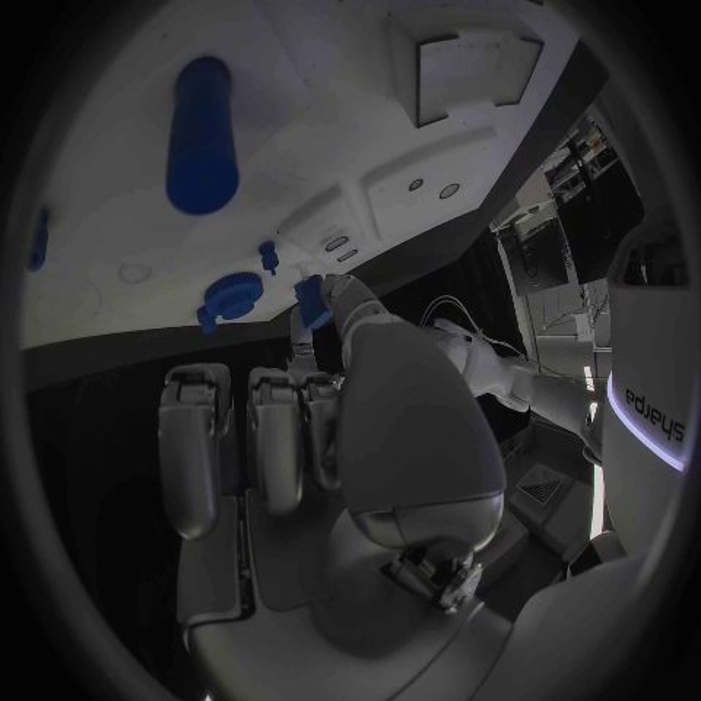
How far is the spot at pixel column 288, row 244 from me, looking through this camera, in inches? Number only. 6.3
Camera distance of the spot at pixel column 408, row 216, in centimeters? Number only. 18.7
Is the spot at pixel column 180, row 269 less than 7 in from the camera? yes
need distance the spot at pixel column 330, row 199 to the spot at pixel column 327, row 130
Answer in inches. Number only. 2.0
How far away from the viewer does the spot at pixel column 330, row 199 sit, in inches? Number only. 4.9
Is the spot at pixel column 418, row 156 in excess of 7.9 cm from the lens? yes
